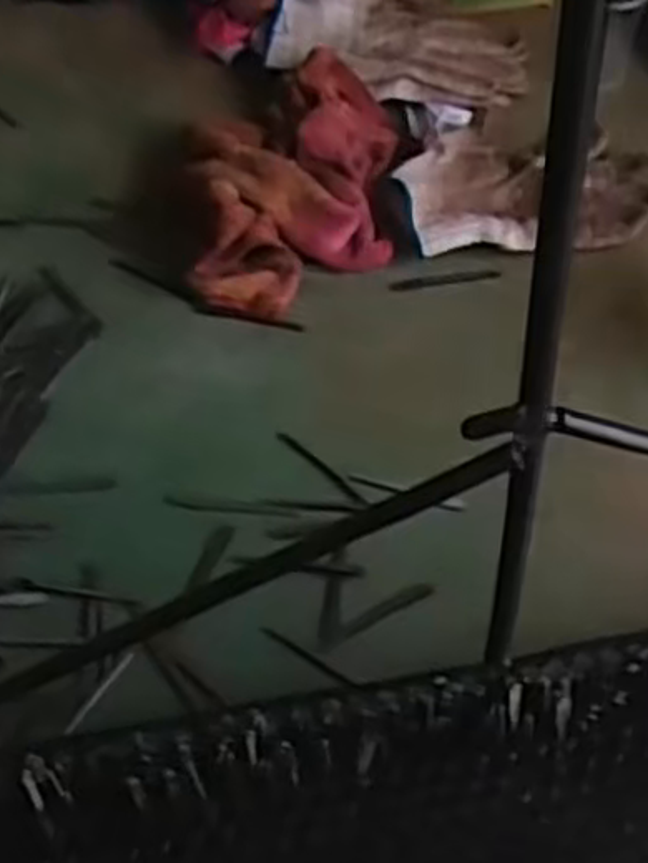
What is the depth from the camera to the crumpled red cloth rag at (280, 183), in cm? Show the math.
Edges: (292, 72), (292, 302)
True size across the view: about 14.6 cm
Apparent size = 302 - 72 = 230 px
Focal length: about 1130 px
Depth = focal length * true size / apparent size = 1130 * 14.6 / 230 = 71.7 cm
